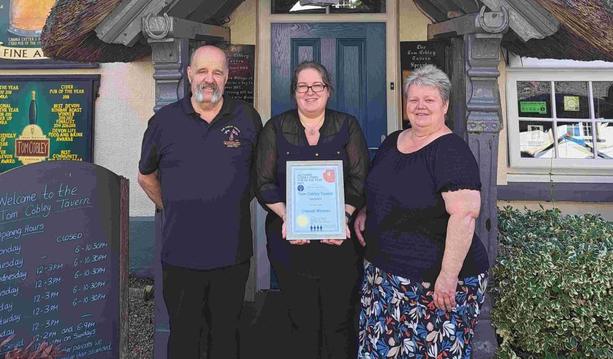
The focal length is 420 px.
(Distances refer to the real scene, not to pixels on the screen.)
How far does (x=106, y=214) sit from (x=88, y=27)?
4.73 ft

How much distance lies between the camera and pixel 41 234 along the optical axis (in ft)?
8.02

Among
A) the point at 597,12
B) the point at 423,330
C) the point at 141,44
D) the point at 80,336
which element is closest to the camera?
the point at 423,330

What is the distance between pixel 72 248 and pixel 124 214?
1.25 ft

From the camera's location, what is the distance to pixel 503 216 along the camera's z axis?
407cm

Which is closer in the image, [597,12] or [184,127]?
[184,127]

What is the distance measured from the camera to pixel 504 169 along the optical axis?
15.0 ft

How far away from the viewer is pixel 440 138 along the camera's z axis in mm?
2229

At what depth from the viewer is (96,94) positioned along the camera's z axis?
4824 mm

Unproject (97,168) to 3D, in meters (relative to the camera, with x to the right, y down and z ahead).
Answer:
(-1.32, -0.07, 2.66)

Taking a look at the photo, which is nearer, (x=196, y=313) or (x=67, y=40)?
(x=196, y=313)

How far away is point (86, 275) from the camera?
102 inches

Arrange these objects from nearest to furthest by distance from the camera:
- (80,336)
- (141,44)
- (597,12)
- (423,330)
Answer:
(423,330) → (80,336) → (597,12) → (141,44)

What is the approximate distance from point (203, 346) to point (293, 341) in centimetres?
56

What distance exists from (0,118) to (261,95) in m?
3.10

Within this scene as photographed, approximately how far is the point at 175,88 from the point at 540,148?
386 centimetres

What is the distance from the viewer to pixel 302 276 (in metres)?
2.45

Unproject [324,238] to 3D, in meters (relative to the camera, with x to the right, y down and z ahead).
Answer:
(0.10, 0.33, 2.35)

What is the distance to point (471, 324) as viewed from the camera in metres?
2.24

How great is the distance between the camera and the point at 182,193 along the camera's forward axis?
8.09ft

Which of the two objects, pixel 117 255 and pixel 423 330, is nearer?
pixel 423 330

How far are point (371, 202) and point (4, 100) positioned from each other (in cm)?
470

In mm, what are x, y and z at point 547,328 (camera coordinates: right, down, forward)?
(1686, 1040, 2941)
